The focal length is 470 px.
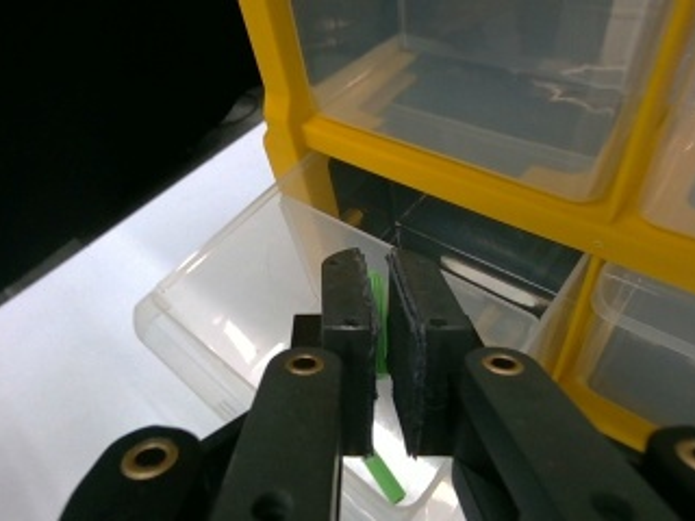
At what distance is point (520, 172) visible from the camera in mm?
144

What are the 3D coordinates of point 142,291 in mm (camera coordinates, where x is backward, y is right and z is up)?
(-317, -140, -22)

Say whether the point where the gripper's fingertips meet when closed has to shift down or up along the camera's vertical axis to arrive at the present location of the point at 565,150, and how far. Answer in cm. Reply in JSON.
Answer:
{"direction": "up", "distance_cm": 3.9}

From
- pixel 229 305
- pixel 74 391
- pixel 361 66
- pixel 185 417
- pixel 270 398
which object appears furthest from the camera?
pixel 74 391

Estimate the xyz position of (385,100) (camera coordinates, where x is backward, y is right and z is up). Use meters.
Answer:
(-0.165, 0.013, 0.056)

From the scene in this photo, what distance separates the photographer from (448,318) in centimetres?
8.1

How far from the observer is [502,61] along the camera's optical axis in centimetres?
12.9

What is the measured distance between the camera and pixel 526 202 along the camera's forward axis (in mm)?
145

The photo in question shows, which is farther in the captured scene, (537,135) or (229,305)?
(229,305)

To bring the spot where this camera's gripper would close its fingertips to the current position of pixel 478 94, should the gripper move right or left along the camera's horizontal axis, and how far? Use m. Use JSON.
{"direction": "right", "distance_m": 0.033}

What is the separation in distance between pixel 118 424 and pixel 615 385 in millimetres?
243

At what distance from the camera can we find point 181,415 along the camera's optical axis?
249 millimetres

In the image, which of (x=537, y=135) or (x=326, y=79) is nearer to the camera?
(x=537, y=135)

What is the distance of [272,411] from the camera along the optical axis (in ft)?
0.20

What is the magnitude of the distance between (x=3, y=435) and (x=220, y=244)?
0.20 m

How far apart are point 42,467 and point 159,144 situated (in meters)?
0.58

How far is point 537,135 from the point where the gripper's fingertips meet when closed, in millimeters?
68

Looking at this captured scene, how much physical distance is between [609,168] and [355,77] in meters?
0.09

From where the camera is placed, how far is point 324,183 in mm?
216

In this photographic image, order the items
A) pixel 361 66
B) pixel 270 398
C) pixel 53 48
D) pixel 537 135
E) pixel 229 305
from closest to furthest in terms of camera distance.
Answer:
1. pixel 270 398
2. pixel 537 135
3. pixel 361 66
4. pixel 229 305
5. pixel 53 48

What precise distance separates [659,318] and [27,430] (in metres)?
0.31

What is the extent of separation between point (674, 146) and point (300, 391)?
0.348ft

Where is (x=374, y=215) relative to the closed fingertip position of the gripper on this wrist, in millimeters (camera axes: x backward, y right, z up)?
(-149, 9, 33)

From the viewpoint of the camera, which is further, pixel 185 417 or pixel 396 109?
pixel 185 417

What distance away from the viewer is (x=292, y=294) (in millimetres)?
217

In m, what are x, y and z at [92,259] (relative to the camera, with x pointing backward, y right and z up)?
(-0.347, -0.192, 0.001)

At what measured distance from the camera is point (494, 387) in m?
0.07
